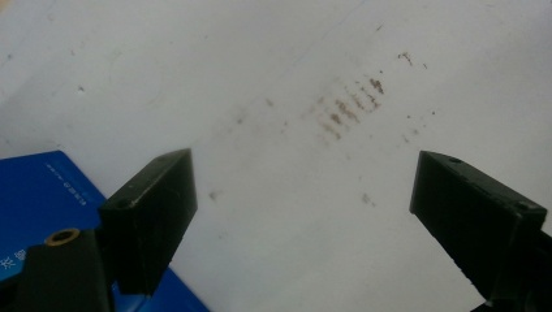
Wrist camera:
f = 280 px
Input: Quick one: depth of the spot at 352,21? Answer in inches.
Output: 9.4
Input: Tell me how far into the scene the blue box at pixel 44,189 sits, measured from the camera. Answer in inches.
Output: 9.0
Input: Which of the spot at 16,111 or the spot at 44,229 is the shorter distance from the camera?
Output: spot at 44,229
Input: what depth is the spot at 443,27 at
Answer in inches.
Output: 9.3
